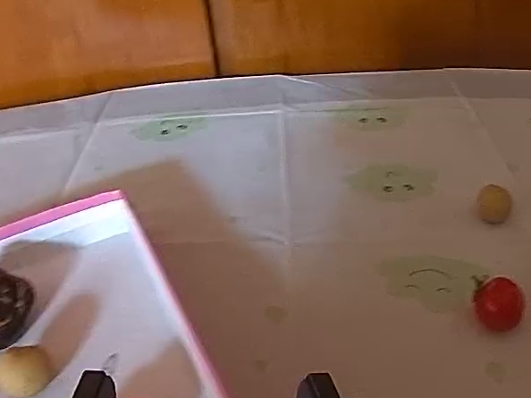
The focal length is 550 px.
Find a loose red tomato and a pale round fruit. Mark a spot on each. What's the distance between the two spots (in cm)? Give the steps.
Loose red tomato: at (499, 302), depth: about 24.8 cm
Pale round fruit: at (22, 369), depth: about 24.6 cm
Gap across the image: about 23.7 cm
Depth gap = 24.8 - 24.6 = 0.2 cm
Straight-line distance = sqrt(gap across the image^2 + depth gap^2) = sqrt(23.7^2 + 0.2^2) = 23.7 cm
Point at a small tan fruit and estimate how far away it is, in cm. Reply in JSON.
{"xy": [494, 202], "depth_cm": 31.5}
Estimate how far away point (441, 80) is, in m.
0.477
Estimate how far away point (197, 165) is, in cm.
41.1
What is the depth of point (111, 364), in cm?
26.8
